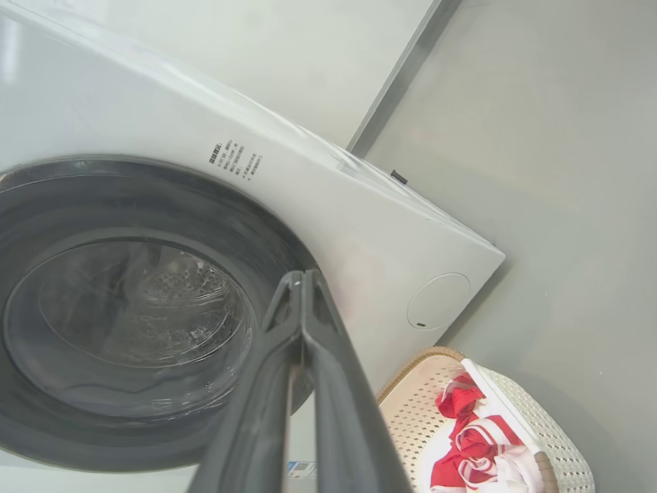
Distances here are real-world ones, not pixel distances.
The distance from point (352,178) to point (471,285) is 28.8 centimeters.
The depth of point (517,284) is 55.6 centimeters.
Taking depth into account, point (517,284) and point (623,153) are 23.5 centimeters apart.
